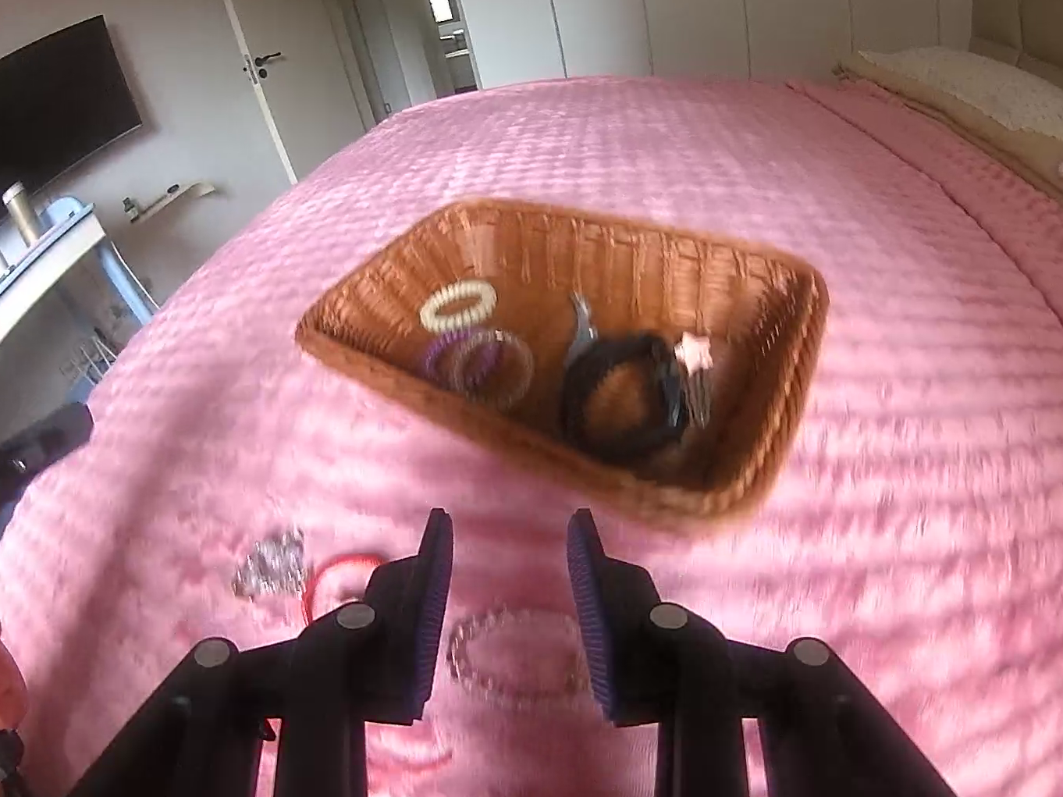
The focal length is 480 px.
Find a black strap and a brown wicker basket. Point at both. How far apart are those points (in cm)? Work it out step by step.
Black strap: at (585, 373), depth ≈ 24.5 cm
Brown wicker basket: at (759, 299), depth ≈ 25.7 cm
Difference in the image plane ≈ 12.0 cm
Depth difference = 25.7 − 24.5 = 1.2 cm
Distance = √(difference in the image plane² + depth difference²) = √(12.0² + 1.2²) = 12.1 cm
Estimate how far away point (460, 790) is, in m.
0.146
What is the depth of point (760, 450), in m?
0.162
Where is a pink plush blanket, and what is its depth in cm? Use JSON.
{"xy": [234, 443], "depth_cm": 30.7}
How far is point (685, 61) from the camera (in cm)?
144.5
